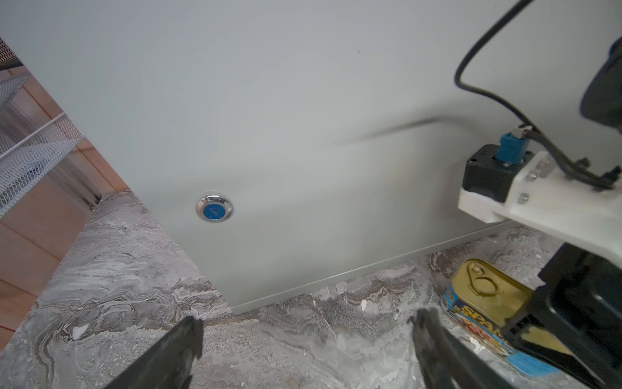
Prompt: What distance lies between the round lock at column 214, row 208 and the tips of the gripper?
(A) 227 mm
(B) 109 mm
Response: (B) 109 mm

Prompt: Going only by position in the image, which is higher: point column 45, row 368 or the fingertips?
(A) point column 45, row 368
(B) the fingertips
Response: (B) the fingertips

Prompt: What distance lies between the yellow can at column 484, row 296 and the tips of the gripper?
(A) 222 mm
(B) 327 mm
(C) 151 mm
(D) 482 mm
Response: (A) 222 mm

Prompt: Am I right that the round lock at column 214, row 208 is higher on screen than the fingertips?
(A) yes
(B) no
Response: (A) yes

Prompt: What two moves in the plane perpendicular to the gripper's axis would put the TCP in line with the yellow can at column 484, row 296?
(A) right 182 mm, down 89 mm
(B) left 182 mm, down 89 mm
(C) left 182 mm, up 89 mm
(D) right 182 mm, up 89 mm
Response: (A) right 182 mm, down 89 mm

